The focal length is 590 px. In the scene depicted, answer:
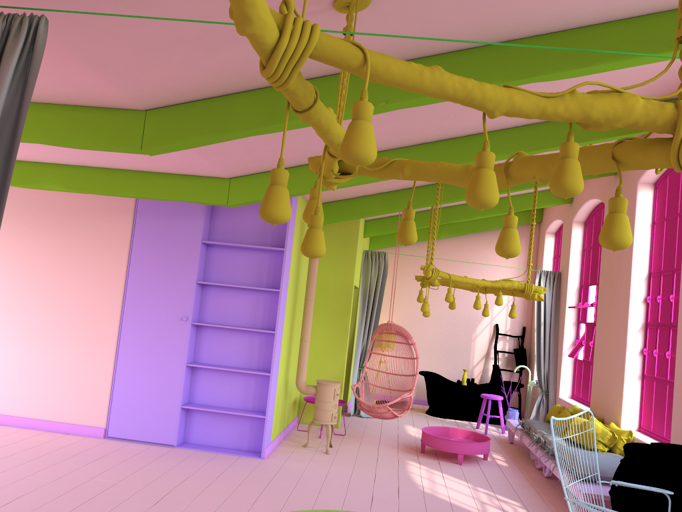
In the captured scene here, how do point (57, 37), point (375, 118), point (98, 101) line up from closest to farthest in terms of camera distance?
point (57, 37), point (98, 101), point (375, 118)

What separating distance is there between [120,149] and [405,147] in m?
2.84

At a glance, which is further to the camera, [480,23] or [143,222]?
[143,222]

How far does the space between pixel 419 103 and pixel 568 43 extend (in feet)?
3.27

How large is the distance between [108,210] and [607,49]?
18.0ft

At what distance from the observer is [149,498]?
4955 millimetres

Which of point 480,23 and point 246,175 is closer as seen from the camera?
point 480,23

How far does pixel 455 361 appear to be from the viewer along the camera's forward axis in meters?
11.7

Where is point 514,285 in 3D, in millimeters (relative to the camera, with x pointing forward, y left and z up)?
(7172, -2107, -277)

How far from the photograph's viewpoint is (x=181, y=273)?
6.76m

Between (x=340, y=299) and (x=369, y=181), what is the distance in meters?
3.20

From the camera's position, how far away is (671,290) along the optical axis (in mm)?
6320

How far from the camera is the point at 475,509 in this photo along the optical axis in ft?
18.2

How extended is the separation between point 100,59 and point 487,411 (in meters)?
7.98

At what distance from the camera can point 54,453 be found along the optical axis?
19.5ft

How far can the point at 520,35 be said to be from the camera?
374 centimetres

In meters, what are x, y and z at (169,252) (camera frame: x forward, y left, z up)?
(6.79, 1.97, 0.12)

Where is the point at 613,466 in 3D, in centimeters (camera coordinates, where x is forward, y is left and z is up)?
(587, -270, -202)

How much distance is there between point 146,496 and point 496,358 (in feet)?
26.2

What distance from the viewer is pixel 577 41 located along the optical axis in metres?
3.74

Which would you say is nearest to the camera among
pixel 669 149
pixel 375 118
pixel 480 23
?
pixel 669 149

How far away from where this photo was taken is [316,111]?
1.91 metres

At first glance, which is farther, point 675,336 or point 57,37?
point 675,336
